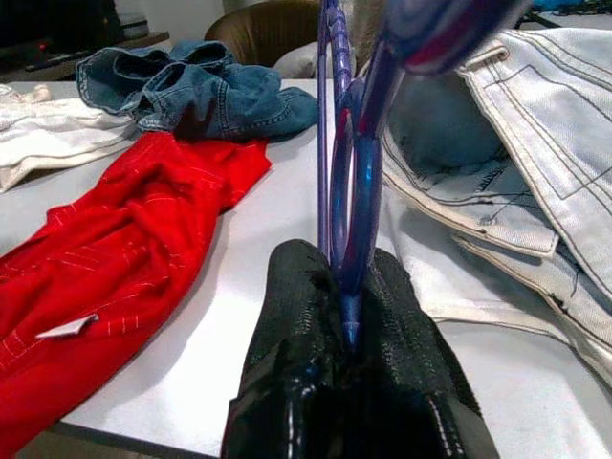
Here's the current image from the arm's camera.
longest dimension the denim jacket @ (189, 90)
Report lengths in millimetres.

close to 307 mm

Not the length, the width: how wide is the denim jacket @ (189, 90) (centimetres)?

Around 11.6 cm, I'd say.

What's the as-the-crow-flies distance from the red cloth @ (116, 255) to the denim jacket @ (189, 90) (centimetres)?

22.0 cm

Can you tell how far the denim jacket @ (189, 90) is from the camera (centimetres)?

It's about 42.1 cm away.

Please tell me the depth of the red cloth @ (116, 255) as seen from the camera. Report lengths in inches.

About 11.1 in from the camera.

